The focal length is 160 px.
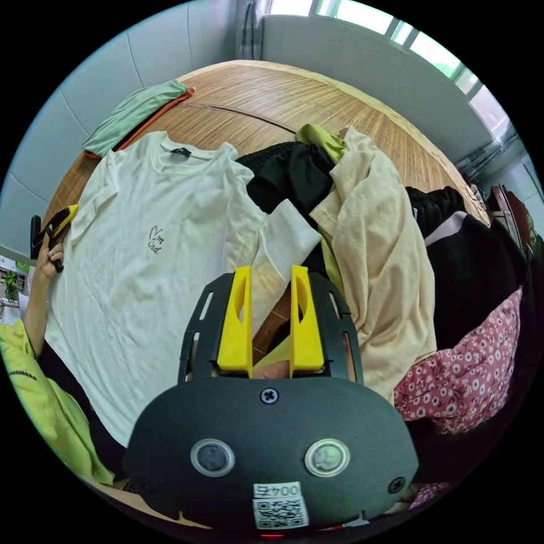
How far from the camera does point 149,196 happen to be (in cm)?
21.7

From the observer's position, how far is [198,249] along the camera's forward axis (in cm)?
21.2

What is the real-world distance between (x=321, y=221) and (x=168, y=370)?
12.25 inches

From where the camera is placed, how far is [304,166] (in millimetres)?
194

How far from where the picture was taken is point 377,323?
0.157 m

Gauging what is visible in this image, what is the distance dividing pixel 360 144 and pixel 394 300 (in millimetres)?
292

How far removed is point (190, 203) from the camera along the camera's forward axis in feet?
0.701

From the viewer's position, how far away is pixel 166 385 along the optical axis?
0.178m

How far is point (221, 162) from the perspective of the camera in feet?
0.699

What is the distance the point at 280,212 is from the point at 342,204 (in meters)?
0.080

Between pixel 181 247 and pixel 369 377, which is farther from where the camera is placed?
pixel 181 247

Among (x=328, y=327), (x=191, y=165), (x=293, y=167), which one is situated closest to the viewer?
(x=328, y=327)

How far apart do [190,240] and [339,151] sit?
0.284m

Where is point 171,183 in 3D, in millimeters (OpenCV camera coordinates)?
(-184, -165, 223)

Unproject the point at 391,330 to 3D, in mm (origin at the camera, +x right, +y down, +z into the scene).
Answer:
(139, 64, 148)

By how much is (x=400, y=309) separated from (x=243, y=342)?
175 millimetres

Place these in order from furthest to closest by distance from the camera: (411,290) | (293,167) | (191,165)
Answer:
(191,165), (293,167), (411,290)

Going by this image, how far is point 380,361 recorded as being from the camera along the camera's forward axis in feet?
0.470

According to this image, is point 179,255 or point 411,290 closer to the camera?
point 411,290

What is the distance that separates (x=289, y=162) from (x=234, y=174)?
81mm

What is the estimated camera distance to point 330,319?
7.7cm

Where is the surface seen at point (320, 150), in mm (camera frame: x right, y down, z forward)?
(75, -197, 197)

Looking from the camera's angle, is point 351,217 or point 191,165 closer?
point 351,217
